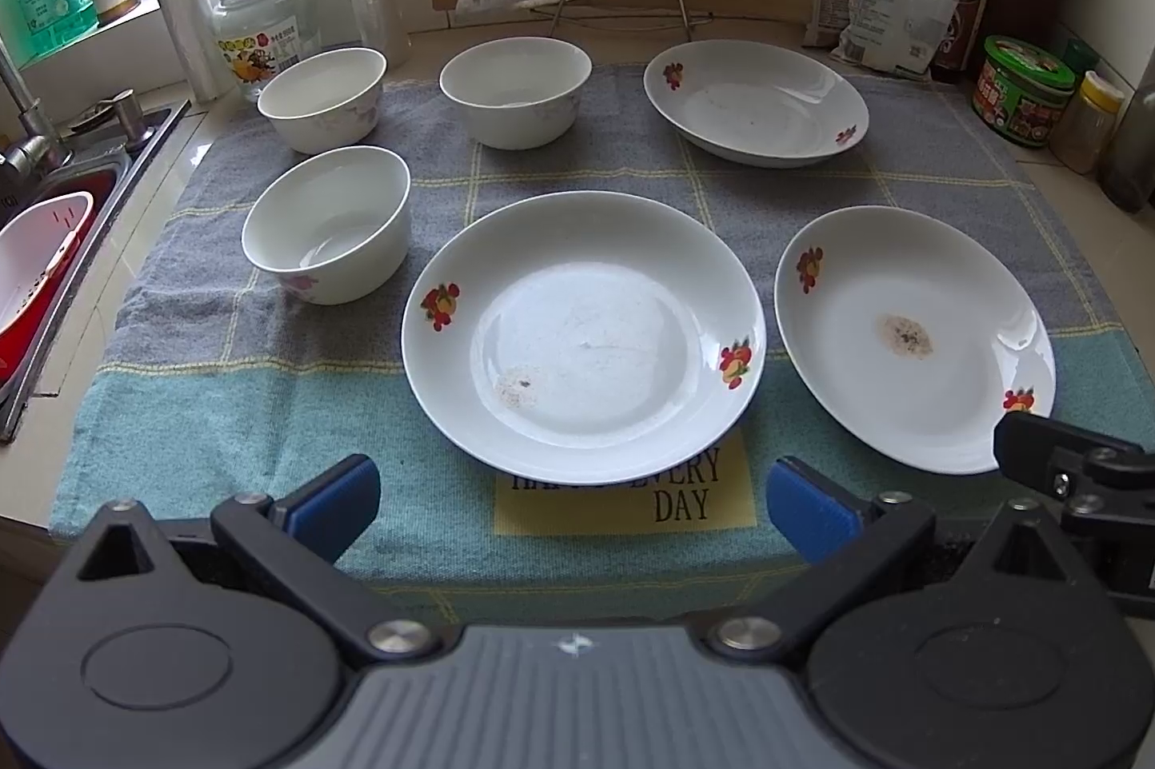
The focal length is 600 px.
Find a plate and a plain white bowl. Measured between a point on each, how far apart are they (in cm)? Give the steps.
Plate: pixel (583, 336), depth ≈ 31.5 cm
Plain white bowl: pixel (330, 228), depth ≈ 36.2 cm
Difference in the image plane ≈ 17.7 cm
Depth difference = 36.2 - 31.5 = 4.7 cm
Total distance = √(difference in the image plane² + depth difference²) = √(17.7² + 4.7²) = 18.3 cm
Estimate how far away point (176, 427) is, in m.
0.29
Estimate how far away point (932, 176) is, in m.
0.41
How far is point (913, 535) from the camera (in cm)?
7.9
